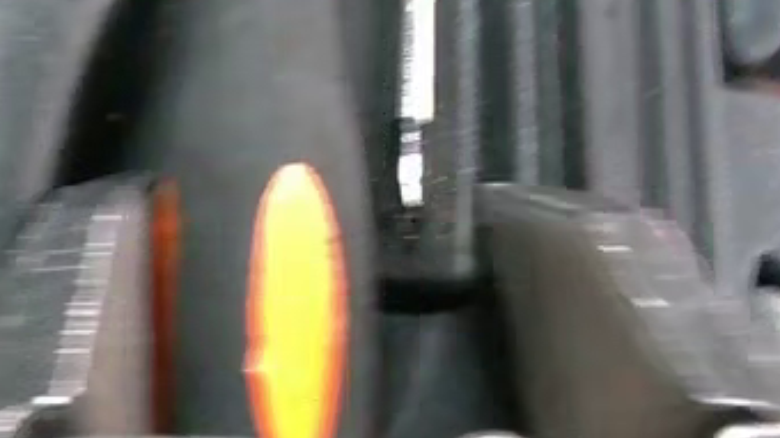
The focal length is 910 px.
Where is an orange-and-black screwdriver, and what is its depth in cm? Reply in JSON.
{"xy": [264, 219], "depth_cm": 8.2}
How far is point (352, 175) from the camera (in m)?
0.088
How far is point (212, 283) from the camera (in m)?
0.080
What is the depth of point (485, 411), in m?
0.096
